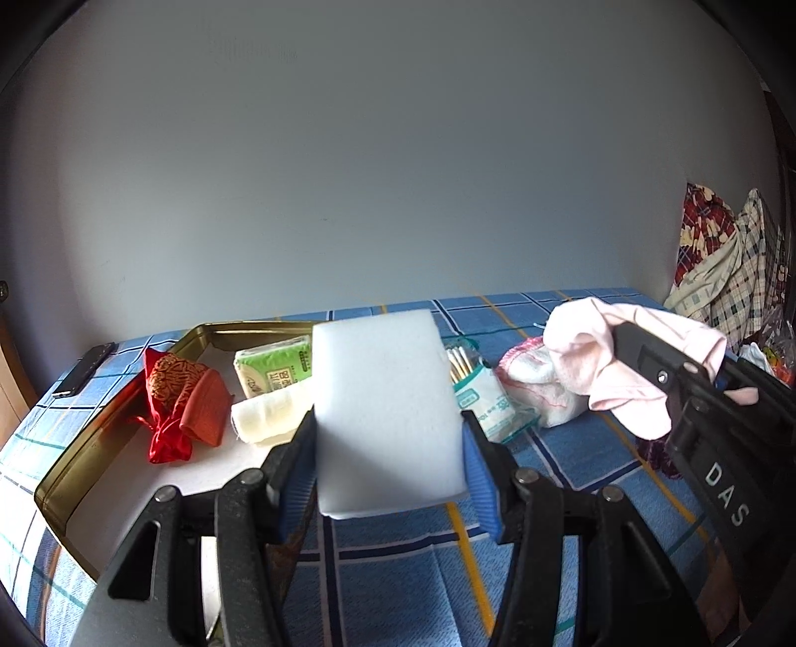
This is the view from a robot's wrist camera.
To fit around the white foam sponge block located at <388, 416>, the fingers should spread 53mm.
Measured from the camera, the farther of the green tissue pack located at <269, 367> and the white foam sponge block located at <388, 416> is the green tissue pack.
